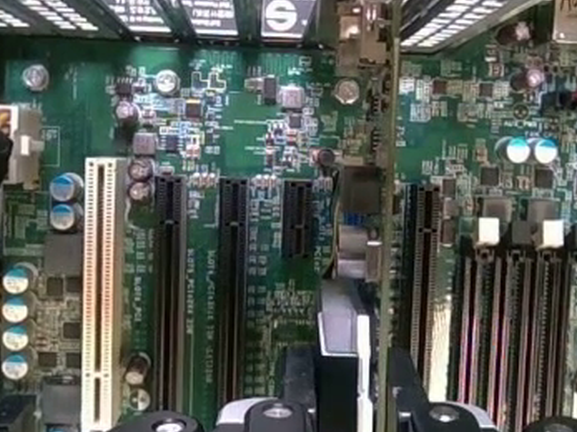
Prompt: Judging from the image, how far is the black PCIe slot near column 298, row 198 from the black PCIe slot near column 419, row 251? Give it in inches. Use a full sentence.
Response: Measured in 3D, the distance from the black PCIe slot near column 298, row 198 to the black PCIe slot near column 419, row 251 is 1.7 inches.

